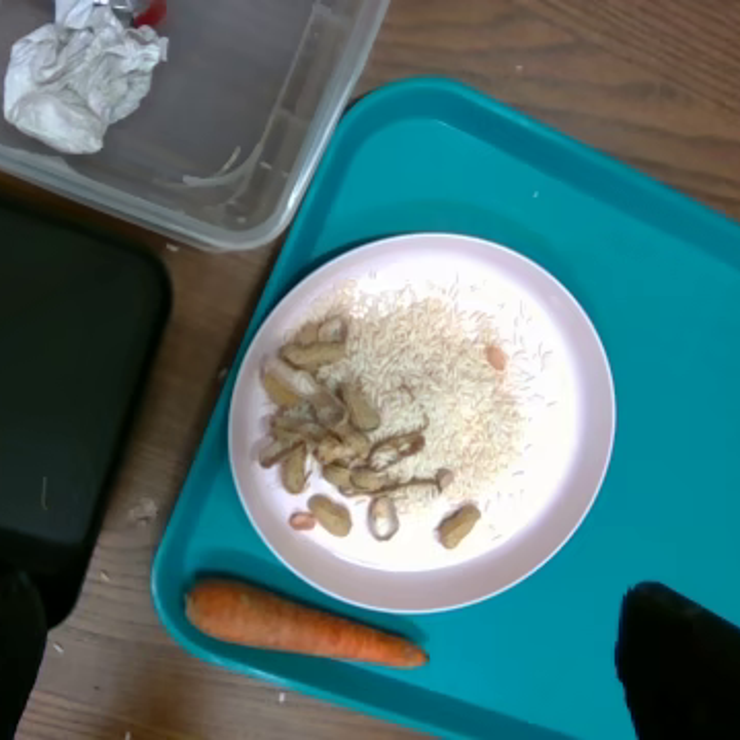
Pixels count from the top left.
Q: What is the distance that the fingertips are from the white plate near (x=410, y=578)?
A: approximately 260 millimeters
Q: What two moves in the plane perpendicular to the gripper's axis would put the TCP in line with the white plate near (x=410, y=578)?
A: right by 40 millimeters, then down by 173 millimeters
